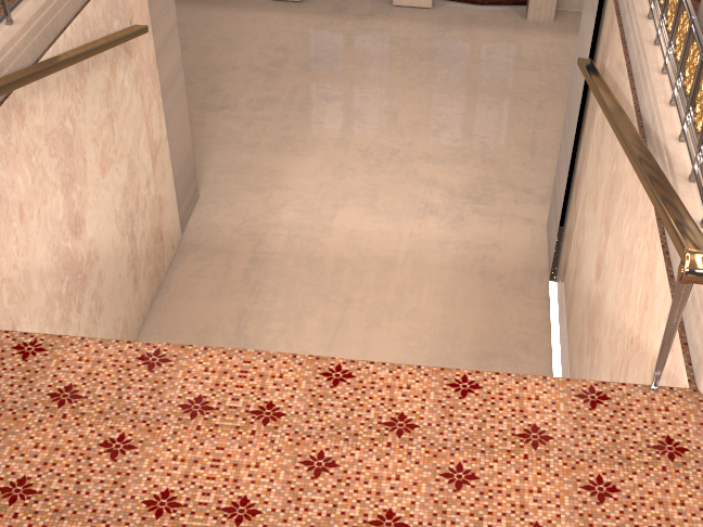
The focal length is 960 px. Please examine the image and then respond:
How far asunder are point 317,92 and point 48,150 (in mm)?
6655

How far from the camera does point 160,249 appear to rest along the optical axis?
9677 mm

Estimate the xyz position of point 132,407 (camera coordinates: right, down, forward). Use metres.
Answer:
(-0.93, 0.61, 4.07)

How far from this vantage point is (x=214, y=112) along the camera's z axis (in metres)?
12.8

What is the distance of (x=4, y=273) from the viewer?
6373mm

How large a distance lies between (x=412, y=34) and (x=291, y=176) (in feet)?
14.5

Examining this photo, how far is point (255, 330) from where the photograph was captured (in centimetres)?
918

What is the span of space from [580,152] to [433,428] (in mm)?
5559

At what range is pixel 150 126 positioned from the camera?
920cm

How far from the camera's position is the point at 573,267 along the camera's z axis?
8.63 meters

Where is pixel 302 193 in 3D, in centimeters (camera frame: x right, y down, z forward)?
(-56, -78, 1119)

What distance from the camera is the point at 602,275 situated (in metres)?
6.93

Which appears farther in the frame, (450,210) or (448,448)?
(450,210)

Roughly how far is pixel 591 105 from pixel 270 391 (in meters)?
5.37

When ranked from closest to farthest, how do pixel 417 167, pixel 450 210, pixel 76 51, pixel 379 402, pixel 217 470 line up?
pixel 217 470, pixel 379 402, pixel 76 51, pixel 450 210, pixel 417 167

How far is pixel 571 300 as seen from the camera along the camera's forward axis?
8541mm

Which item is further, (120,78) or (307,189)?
(307,189)

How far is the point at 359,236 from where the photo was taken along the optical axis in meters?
10.5

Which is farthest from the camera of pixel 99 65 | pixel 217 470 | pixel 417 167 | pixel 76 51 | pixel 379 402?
pixel 417 167

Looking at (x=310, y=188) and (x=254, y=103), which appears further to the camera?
(x=254, y=103)

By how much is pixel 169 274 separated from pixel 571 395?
6.43 metres

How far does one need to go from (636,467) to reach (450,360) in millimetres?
5065

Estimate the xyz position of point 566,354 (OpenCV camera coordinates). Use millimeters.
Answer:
(1930, 802, 8457)
